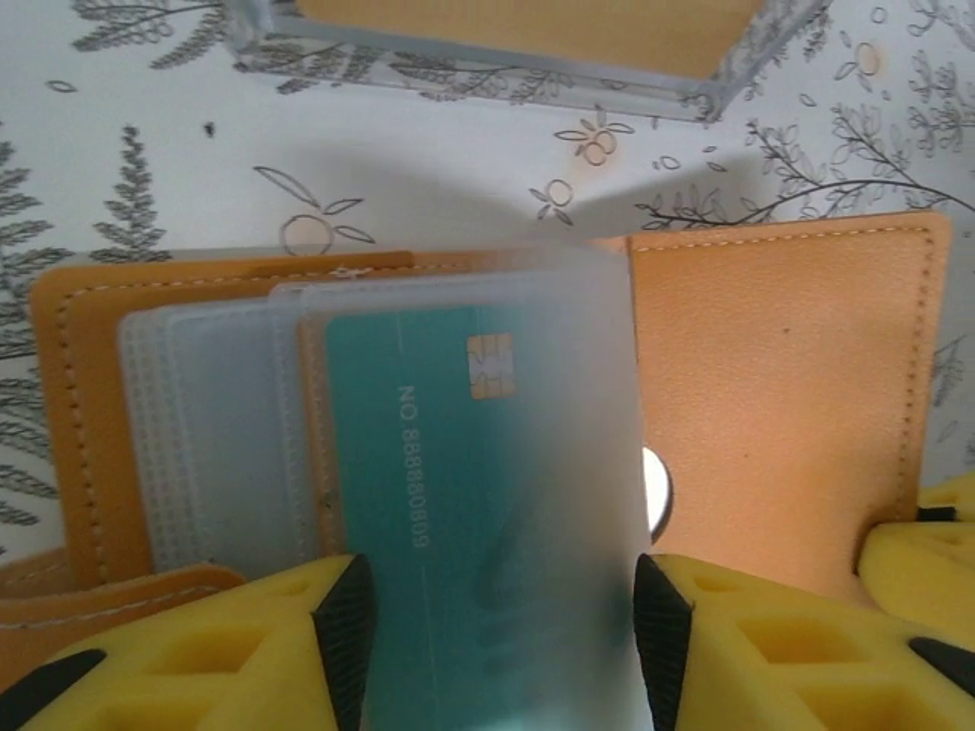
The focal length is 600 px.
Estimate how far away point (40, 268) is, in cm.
8.8
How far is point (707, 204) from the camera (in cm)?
14.0
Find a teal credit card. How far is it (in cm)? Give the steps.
Pixel: (445, 422)
Endpoints: (346, 531), (551, 510)
Size in pixels = √((551 - 346)² + (531 - 510)²) = 206 px
Physical size ≈ 3.2 cm
Depth = focal length × physical size / size in pixels = 600 × 3.2 / 206 = 9.3 cm
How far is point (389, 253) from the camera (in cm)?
10.9
